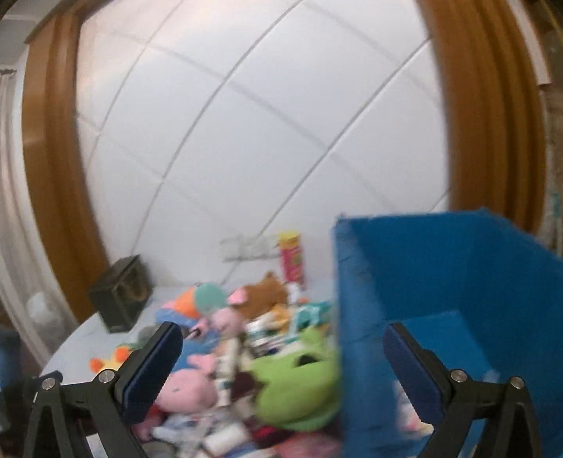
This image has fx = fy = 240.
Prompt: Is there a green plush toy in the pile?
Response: Yes, there is.

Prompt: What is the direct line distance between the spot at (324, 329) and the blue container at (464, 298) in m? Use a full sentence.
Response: The direct distance between the spot at (324, 329) and the blue container at (464, 298) works out to 0.415 m.

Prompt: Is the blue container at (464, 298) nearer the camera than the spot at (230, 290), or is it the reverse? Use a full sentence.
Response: Comparing the blue container at (464, 298) with the spot at (230, 290), the nearer to the camera is the blue container at (464, 298).

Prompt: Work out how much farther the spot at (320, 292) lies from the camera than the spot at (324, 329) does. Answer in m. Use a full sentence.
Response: How much farther the spot at (320, 292) is than the spot at (324, 329) from the camera: 0.270 m.

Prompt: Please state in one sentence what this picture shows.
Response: The picture shows a robotic gripper's fingers in front of a white surface holding a pile of assorted plush toys and other items, with a large open bin to the right.

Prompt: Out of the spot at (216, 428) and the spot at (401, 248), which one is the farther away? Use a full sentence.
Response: Between the spot at (401, 248) and the spot at (216, 428), the one that lies farther from the camera is the spot at (401, 248).

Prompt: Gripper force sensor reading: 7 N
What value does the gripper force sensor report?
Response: 7 N

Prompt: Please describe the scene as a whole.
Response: A pile of colourful plush toys and assorted small items lies on a white surface, with a dark box to its left and a large blue bin to its right. Behind them is a white padded panel with diagonal seams, framed by brown vertical trim. Two dark gripper fingers reach into view from the bottom of the image.

